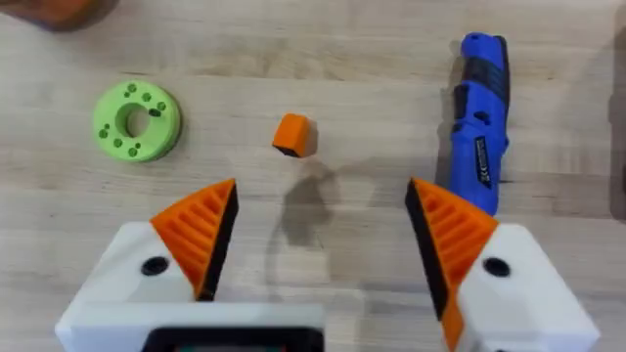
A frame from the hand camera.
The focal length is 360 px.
Which is nearer in depth, the lime green holder @ [137, 119] or the blue screwdriver @ [478, 160]?
the blue screwdriver
Give the 3D distance separating the spot at pixel [196, 34] and the lime green holder @ [137, 119]. A rough figure will do.
12 cm
Distance between the spot at pixel [10, 141] and the blue screwdriver @ [478, 160] please
A rough figure will do.
51 cm
For this image, determine the depth of the spot at pixel [288, 184]. A rough figure will do.
39 cm
